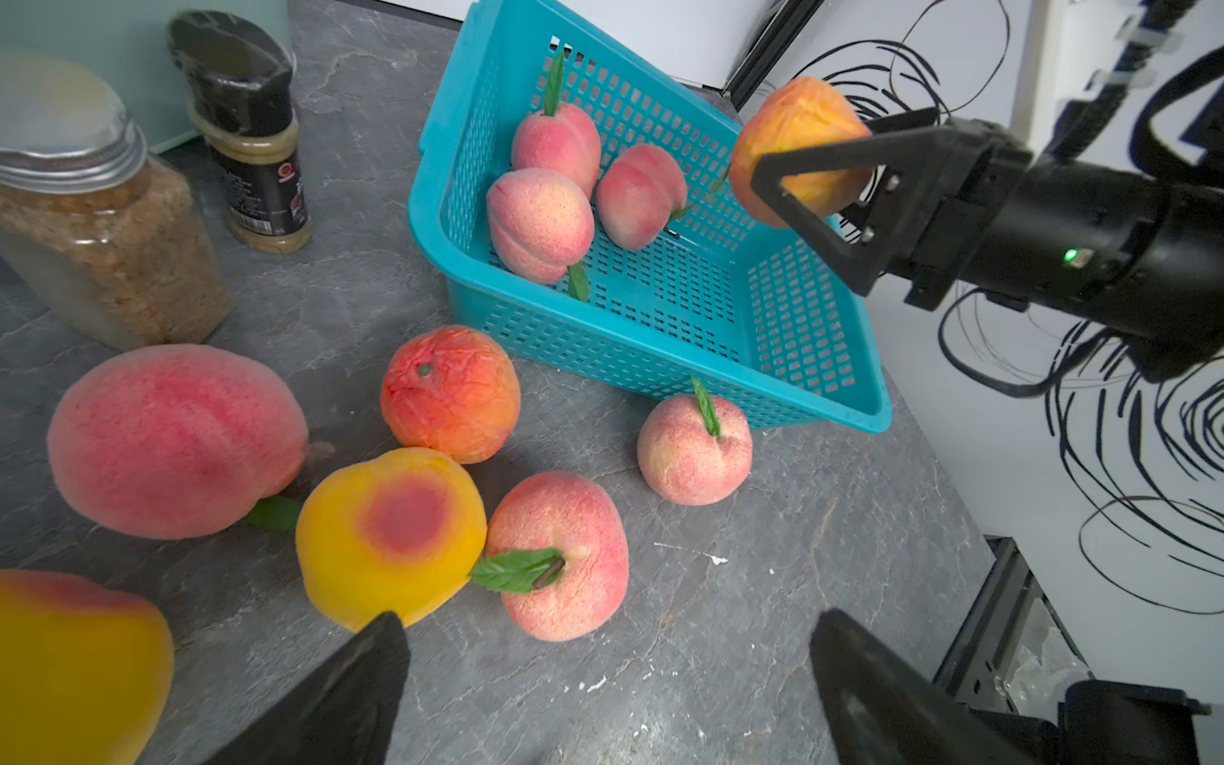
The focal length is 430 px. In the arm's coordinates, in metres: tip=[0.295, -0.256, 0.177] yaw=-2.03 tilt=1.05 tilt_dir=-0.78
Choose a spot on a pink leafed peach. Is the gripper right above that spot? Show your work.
Pink leafed peach: pixel (563, 564)
Where the gripper would land: (452, 633)
Error right in the image ≈ 0.036 m
Error up in the image ≈ 0.028 m
Image right, in the arm's axes = (cos(yaw), sin(yaw)) = (cos(-2.03), sin(-2.03)) = (-0.443, -0.896)
Image up, in the arm's axes = (-sin(yaw), cos(yaw)) = (0.896, -0.443)
Move = error right × image right + error up × image up = 0.036 × (-0.443, -0.896) + 0.028 × (0.896, -0.443) = (0.009, -0.045) m
Goal = tip + move = (0.295, -0.256) + (0.009, -0.045) = (0.304, -0.301) m
Length of the move = √(0.009² + (-0.045)²) = 0.046 m
Lined up (within 0.02 m)? 0.046 ≥ 0.02, so no
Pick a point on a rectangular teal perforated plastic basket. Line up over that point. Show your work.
Rectangular teal perforated plastic basket: pixel (629, 338)
Where the gripper would land: (452, 633)
Error right in the image ≈ 0.049 m
Error up in the image ≈ 0.128 m
Image right, in the arm's axes = (cos(yaw), sin(yaw)) = (cos(-2.03), sin(-2.03)) = (-0.443, -0.896)
Image up, in the arm's axes = (-sin(yaw), cos(yaw)) = (0.896, -0.443)
Move = error right × image right + error up × image up = 0.049 × (-0.443, -0.896) + 0.128 × (0.896, -0.443) = (0.093, -0.101) m
Goal = tip + move = (0.295, -0.256) + (0.093, -0.101) = (0.388, -0.357) m
Length of the move = √(0.093² + (-0.101)²) = 0.137 m
Lined up already (within 0.02 m)? 0.137 ≥ 0.02, so no
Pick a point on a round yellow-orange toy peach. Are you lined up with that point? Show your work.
Round yellow-orange toy peach: pixel (788, 116)
Where the gripper would land: (452, 633)
Error right in the image ≈ 0.087 m
Error up in the image ≈ 0.208 m
Image right, in the arm's axes = (cos(yaw), sin(yaw)) = (cos(-2.03), sin(-2.03)) = (-0.443, -0.896)
Image up, in the arm's axes = (-sin(yaw), cos(yaw)) = (0.896, -0.443)
Move = error right × image right + error up × image up = 0.087 × (-0.443, -0.896) + 0.208 × (0.896, -0.443) = (0.148, -0.170) m
Goal = tip + move = (0.295, -0.256) + (0.148, -0.170) = (0.443, -0.426) m
Length of the move = √(0.148² + (-0.170)²) = 0.225 m
Lined up (within 0.02 m)? 0.225 ≥ 0.02, so no
